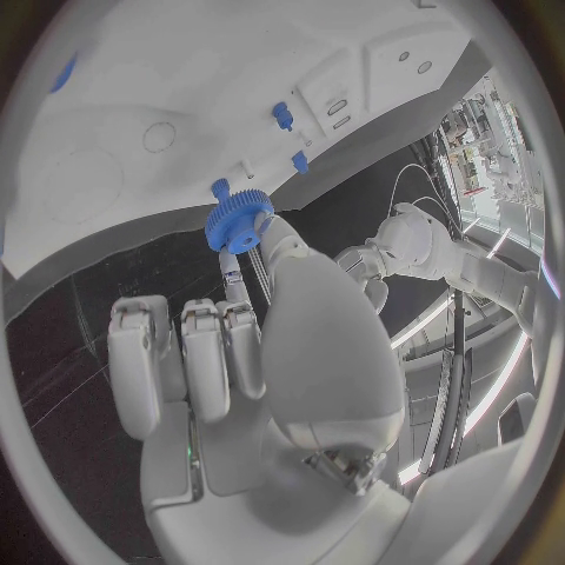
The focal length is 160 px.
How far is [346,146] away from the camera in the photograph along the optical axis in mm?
261

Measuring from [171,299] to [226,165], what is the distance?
0.574m

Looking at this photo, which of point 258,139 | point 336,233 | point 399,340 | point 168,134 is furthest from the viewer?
point 399,340

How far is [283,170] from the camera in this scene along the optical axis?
9.64 inches

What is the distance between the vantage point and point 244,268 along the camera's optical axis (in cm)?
83.2

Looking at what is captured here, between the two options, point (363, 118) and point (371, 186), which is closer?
point (363, 118)

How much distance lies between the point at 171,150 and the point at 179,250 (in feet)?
2.009

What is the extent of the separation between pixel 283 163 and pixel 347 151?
0.186 m

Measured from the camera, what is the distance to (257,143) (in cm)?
14.6

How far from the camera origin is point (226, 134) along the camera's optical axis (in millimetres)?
112

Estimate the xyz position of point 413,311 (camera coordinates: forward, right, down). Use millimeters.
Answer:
(978, 1080, 184)

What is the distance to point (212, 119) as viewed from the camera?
0.293 ft

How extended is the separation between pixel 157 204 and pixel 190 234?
573 millimetres

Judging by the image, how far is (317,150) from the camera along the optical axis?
0.754 feet

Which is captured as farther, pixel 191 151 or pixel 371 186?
pixel 371 186

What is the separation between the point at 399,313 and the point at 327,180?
1058 mm

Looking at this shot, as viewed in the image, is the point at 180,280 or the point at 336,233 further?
the point at 336,233

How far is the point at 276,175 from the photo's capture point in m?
0.252

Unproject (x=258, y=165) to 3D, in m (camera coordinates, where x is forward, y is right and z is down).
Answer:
(0.191, -0.025, -0.126)

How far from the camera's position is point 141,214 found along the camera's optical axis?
12.7cm

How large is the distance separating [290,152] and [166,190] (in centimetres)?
16.6

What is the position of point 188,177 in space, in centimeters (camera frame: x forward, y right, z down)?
(13.3, -8.9, -8.5)

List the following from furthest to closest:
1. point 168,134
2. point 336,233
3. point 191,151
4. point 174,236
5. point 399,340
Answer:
point 399,340 → point 336,233 → point 174,236 → point 191,151 → point 168,134
